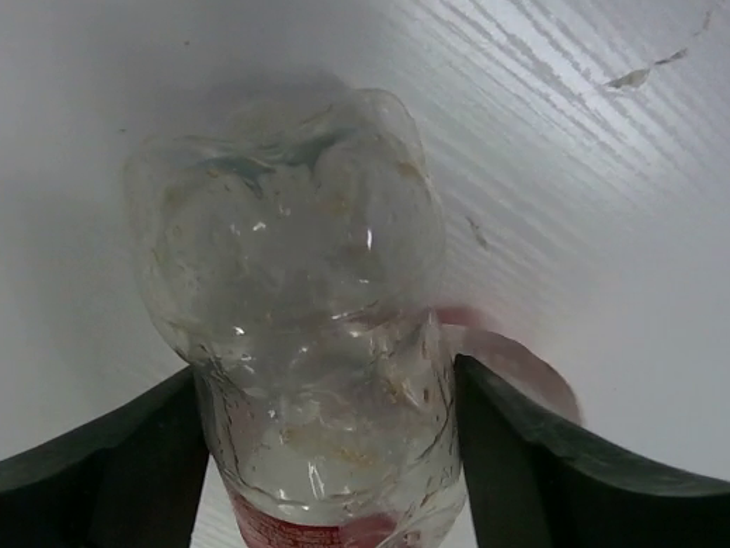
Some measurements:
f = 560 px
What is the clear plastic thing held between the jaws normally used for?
Holding drinks
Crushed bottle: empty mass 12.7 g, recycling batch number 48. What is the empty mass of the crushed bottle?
12.7 g
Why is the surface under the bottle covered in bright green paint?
It isn't green; the surface under the bottle is white.
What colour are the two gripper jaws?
The gripper jaws are black.
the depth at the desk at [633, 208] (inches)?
5.9 inches
